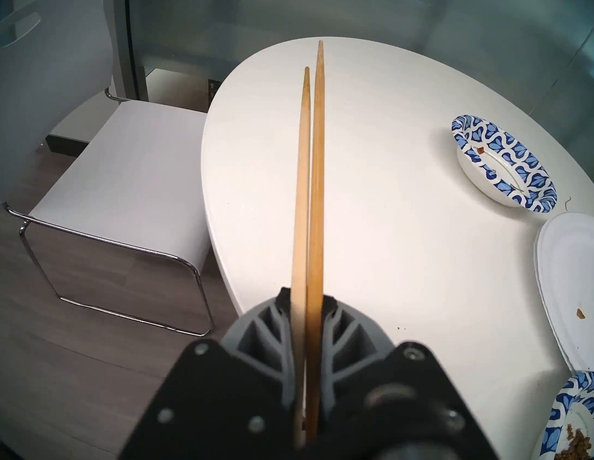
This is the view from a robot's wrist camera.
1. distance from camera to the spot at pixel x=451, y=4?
58.3 centimetres
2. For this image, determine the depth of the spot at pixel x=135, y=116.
67.0 centimetres
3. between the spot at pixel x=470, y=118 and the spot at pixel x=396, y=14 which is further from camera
the spot at pixel x=396, y=14
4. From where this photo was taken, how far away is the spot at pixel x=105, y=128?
63.4 centimetres
